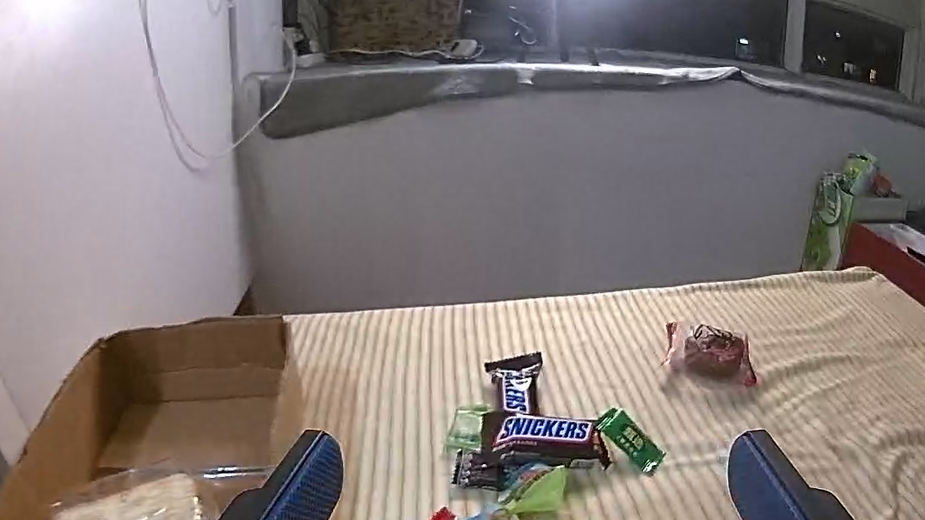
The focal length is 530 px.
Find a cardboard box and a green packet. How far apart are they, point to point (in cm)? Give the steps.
Cardboard box: at (199, 394), depth ≈ 33.0 cm
Green packet: at (614, 422), depth ≈ 31.7 cm
Difference in the image plane ≈ 29.7 cm
Depth difference = 33.0 − 31.7 = 1.3 cm
Straight-line distance = √(difference in the image plane² + depth difference²) = √(29.7² + 1.3²) = 29.7 cm
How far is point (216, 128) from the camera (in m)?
0.634
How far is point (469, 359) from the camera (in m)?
0.400
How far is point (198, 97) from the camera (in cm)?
56.6
